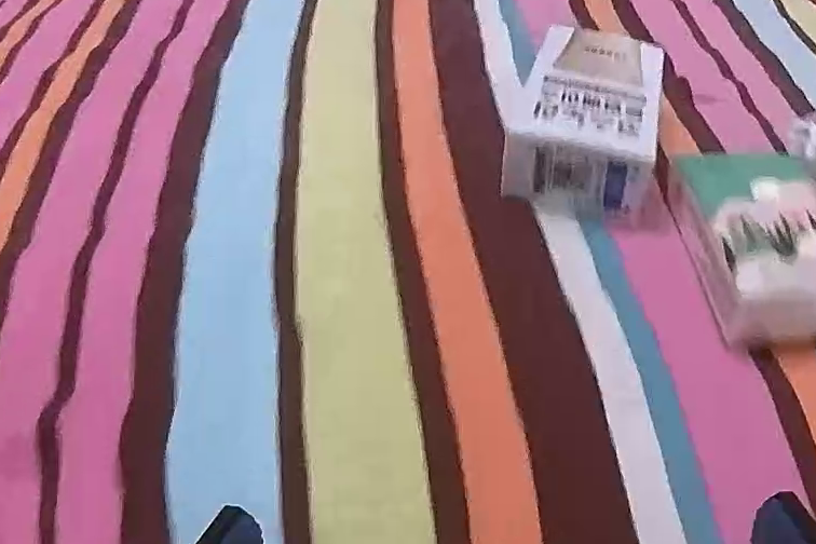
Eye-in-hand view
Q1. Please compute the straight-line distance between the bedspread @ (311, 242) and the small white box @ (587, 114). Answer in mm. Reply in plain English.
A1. The distance of the bedspread @ (311, 242) from the small white box @ (587, 114) is about 96 millimeters.

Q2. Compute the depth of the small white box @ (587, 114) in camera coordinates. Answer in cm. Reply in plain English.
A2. Seen from the camera, the small white box @ (587, 114) lies at a depth of 20.2 centimeters.

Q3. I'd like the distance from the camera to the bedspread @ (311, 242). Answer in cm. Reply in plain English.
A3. In camera coordinates, the bedspread @ (311, 242) has a depth of 19.9 centimeters.

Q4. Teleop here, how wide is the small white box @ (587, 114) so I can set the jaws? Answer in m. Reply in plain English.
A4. The small white box @ (587, 114) measures 0.050 meters across.

